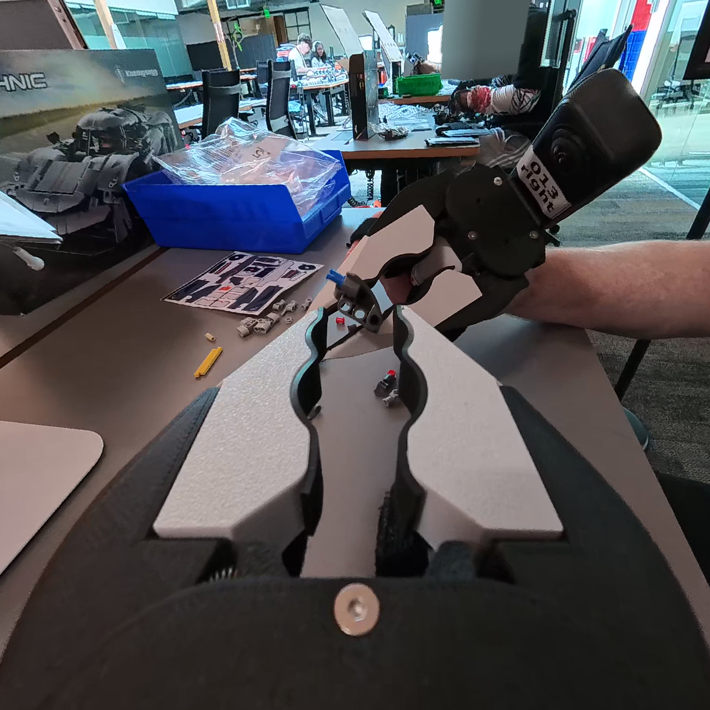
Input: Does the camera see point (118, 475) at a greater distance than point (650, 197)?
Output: no
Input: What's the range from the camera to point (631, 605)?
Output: 2.1 inches
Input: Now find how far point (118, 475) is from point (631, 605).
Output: 3.4 inches
